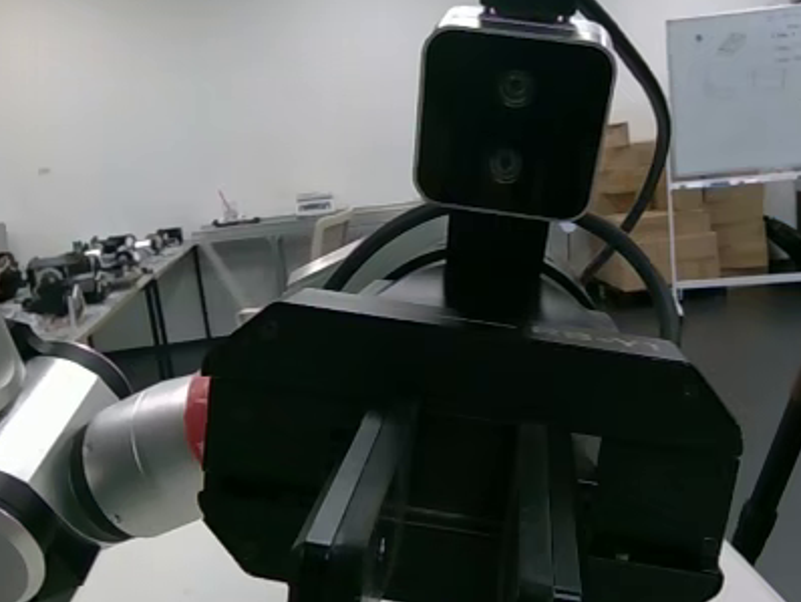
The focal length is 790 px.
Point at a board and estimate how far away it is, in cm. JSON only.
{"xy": [747, 91], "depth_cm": 444.3}
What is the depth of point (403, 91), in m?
4.865
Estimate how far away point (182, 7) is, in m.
4.655
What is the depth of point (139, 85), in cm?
465.0
